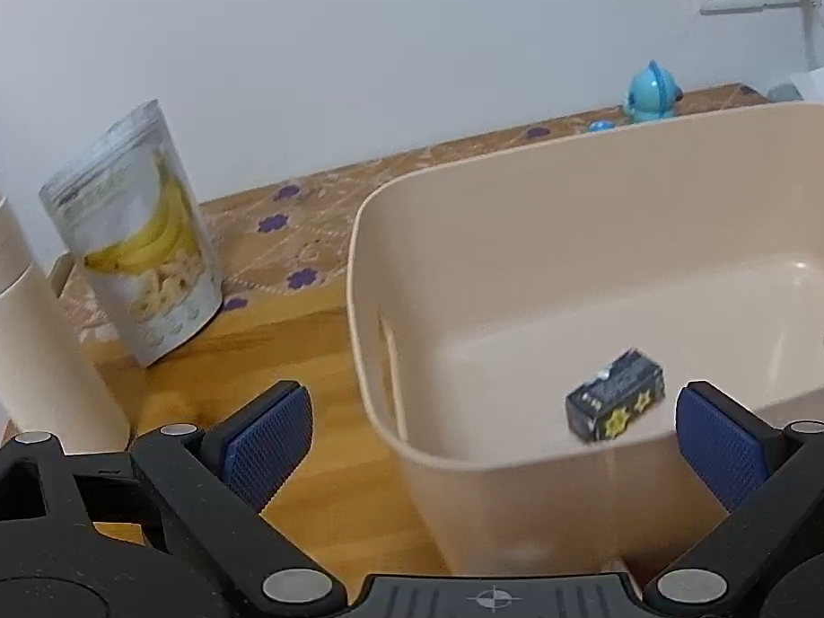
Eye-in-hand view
To be in the horizontal centre of the wrist-camera image, the small dark box at (629, 386) would need to be nudged to the left.
Given the location of the beige bin at (714, 244), the move that brings the small dark box at (629, 386) there in camera terms is 7 cm right, 7 cm up and 8 cm forward.
